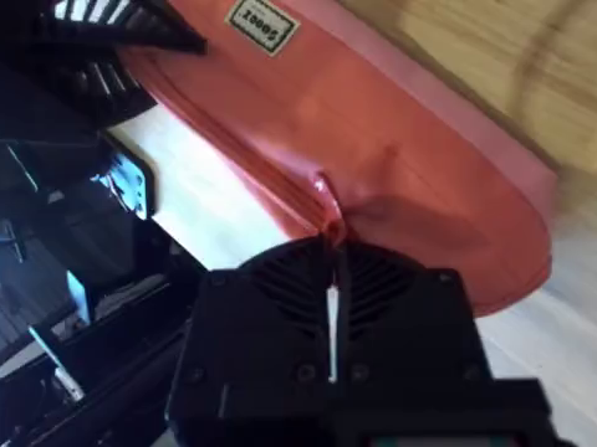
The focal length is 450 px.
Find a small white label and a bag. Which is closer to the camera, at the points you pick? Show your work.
Small white label: pixel (258, 19), depth ≈ 22.7 cm
Bag: pixel (352, 142), depth ≈ 20.4 cm
Depths: 20.4 < 22.7
Closer to the camera: bag
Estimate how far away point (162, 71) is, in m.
0.219
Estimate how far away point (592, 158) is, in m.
0.198
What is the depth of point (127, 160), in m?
0.438
